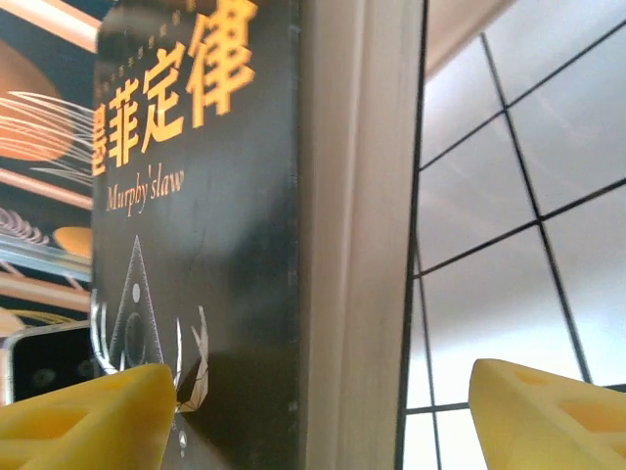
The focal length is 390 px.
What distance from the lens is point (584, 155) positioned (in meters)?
0.226

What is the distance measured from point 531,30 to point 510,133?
8.6 cm

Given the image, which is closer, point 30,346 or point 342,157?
point 342,157

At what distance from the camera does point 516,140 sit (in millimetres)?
270

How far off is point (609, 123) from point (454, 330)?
155mm

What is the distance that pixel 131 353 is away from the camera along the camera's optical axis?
0.385 feet

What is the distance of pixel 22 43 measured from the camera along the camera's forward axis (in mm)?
414

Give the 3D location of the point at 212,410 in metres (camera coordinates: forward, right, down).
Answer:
(0.082, -0.021, 0.037)

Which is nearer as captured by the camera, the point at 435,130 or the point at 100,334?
the point at 100,334

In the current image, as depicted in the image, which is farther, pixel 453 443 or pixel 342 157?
pixel 453 443

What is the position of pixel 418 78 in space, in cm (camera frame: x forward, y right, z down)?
(8.4, 2.3, -3.5)

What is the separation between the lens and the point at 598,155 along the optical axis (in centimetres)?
21.9

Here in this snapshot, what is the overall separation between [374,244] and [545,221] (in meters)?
0.204

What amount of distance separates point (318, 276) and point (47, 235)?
2.905ft

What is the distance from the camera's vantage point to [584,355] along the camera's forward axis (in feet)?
0.636

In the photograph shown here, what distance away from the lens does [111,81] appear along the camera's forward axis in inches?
5.39

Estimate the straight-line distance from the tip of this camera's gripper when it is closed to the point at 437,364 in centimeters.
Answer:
20.3

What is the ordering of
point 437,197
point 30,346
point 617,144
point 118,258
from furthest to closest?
point 437,197 > point 617,144 > point 30,346 > point 118,258

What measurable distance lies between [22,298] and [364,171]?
0.948 metres

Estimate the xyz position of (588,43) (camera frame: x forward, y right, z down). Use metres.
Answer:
(0.247, 0.178, -0.126)

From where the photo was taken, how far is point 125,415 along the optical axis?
72 millimetres

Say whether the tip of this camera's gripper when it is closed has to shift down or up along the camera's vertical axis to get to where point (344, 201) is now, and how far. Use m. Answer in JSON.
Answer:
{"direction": "up", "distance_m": 0.042}

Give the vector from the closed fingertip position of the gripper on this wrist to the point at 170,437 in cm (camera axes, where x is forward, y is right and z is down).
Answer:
(0.5, -3.8, 1.6)

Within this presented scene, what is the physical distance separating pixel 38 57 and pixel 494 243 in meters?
0.505

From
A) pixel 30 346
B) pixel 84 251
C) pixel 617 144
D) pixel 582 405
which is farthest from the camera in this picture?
pixel 84 251

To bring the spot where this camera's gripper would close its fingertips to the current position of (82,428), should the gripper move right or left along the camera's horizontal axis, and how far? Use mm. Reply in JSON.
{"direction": "left", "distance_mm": 39}

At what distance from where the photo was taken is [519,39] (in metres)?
0.297
